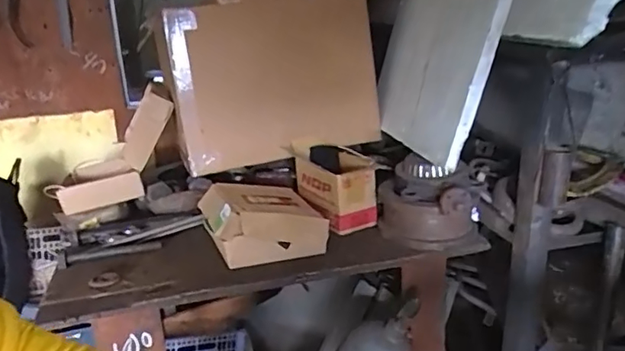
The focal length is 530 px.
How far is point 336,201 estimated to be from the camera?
4.119 ft

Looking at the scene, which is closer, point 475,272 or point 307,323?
point 475,272

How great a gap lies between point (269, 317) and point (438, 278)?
0.746 metres

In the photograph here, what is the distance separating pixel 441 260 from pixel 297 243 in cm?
37.2

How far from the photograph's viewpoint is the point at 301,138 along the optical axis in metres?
1.861

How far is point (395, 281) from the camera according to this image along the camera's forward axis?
4.598ft

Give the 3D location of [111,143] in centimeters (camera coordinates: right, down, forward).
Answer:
(-75.5, -11.9, 198.1)

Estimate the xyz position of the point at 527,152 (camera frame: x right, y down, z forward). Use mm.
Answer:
(460, -50, 1130)

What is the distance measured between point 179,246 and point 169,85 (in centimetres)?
43.7

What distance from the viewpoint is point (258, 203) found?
3.865ft

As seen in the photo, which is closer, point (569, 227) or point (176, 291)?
point (176, 291)

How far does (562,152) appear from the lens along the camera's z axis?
1053 millimetres

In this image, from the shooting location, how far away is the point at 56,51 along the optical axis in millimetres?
1830

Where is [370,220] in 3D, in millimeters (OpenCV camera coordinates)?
(137, 107, 1247)

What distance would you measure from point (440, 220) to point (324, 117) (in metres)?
0.696

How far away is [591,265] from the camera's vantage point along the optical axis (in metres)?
1.337

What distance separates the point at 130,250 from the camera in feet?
4.027

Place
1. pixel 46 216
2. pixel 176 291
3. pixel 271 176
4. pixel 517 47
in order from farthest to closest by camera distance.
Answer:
pixel 46 216 > pixel 271 176 > pixel 517 47 > pixel 176 291

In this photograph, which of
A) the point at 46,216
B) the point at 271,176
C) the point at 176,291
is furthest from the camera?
the point at 46,216

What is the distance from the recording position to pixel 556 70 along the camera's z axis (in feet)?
3.427

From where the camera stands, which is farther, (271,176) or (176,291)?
(271,176)

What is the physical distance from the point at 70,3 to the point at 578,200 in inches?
65.27

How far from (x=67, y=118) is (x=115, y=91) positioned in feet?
0.644
